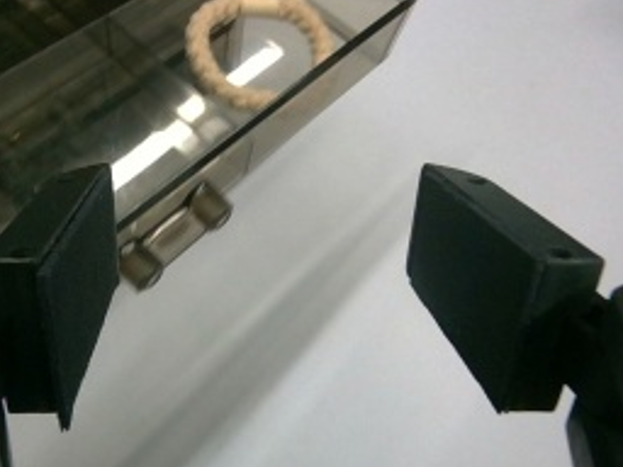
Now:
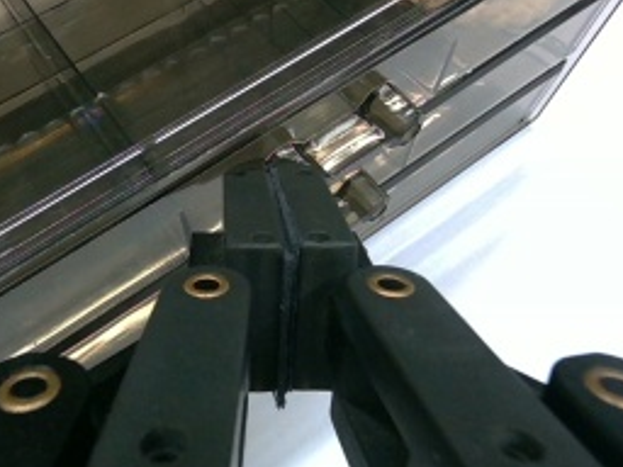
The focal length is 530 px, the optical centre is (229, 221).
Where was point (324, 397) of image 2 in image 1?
hidden
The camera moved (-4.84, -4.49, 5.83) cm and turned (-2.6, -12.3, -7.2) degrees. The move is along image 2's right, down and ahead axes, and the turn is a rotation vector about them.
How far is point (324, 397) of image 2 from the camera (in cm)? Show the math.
Same point in image 1: hidden, so can't triangulate
Depth: about 16.9 cm
